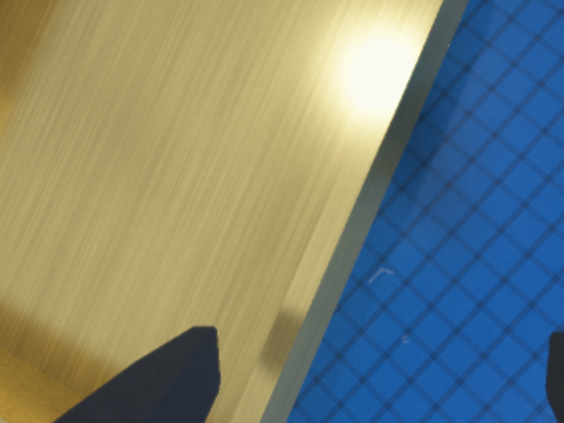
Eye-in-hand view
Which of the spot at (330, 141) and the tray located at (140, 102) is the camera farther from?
tray located at (140, 102)
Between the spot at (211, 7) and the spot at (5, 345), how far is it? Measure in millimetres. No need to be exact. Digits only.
139
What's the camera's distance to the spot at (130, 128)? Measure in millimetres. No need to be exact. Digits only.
197
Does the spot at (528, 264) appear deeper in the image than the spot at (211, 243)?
No.
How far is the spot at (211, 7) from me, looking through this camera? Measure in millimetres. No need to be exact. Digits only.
190
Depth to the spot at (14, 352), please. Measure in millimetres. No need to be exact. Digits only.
206
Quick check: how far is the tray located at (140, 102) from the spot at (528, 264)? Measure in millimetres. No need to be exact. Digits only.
142
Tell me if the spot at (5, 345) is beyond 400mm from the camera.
No.
